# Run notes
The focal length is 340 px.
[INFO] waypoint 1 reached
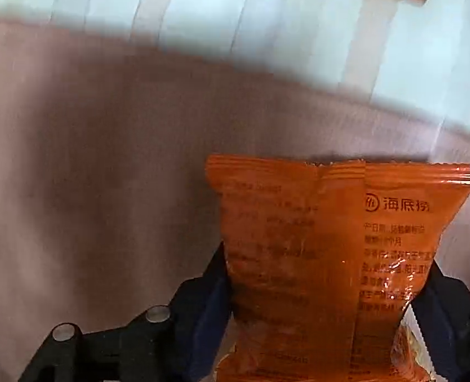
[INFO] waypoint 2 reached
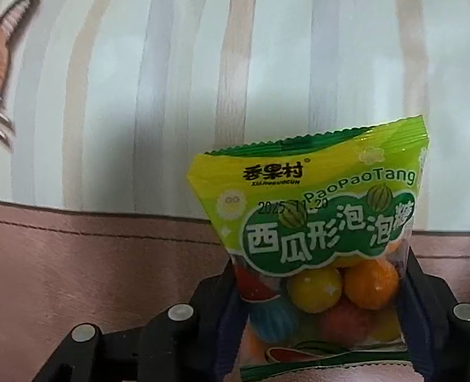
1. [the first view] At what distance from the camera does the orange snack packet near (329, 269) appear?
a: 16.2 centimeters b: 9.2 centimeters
b
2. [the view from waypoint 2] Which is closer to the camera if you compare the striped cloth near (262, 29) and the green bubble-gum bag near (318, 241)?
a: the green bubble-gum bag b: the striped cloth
a
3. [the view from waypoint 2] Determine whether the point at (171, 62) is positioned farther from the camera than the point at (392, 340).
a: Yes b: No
a
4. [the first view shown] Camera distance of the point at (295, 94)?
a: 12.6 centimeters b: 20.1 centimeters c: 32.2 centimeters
a
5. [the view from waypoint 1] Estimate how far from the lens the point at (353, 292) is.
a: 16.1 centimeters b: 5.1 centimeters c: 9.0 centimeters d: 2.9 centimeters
c
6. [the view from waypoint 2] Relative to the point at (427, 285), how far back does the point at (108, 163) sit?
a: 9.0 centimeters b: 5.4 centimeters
a
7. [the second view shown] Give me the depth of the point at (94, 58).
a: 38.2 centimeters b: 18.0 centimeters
b
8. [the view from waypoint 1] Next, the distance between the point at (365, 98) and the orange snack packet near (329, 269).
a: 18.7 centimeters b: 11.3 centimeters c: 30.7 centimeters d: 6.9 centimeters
d
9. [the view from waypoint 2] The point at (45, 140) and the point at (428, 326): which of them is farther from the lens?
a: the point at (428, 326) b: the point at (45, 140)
b
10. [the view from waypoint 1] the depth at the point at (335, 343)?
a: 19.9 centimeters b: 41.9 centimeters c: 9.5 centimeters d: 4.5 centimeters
c
